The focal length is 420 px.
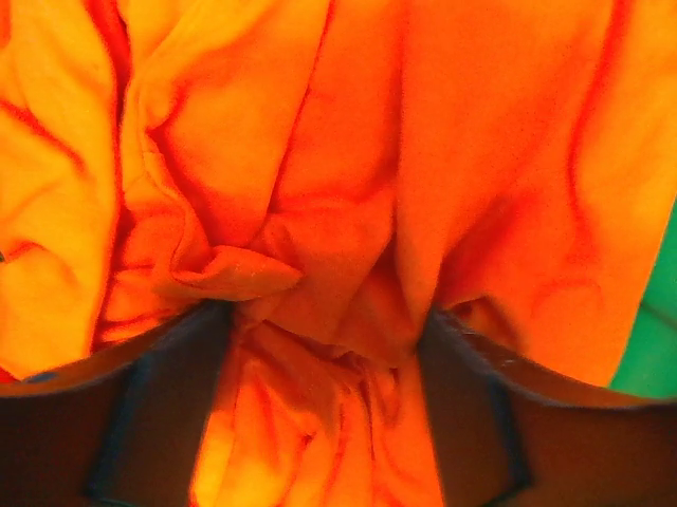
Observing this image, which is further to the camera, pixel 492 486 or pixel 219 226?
pixel 219 226

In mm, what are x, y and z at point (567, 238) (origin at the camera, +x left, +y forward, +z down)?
(-71, 126, -6)

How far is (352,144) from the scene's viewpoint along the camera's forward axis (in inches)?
4.66

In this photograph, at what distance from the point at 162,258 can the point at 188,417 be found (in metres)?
0.046

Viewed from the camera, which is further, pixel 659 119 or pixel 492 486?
pixel 659 119

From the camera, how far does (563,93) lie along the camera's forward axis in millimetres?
116

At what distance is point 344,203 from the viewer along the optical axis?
0.122 metres

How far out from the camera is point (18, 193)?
0.379ft

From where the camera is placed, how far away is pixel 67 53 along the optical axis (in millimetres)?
106

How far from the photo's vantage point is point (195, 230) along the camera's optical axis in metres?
0.114

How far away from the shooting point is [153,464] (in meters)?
0.078

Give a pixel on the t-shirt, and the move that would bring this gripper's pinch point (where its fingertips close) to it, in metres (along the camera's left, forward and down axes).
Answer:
(349, 137), offset (-0.010, -0.031, -0.051)

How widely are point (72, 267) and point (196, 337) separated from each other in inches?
1.86

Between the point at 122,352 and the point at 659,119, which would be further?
the point at 659,119

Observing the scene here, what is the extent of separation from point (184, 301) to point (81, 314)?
3.0 centimetres

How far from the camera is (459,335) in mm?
104

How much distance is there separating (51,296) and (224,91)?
79mm

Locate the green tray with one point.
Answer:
(651, 359)

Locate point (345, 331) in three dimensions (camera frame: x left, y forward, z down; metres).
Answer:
(-0.003, 0.131, 0.024)
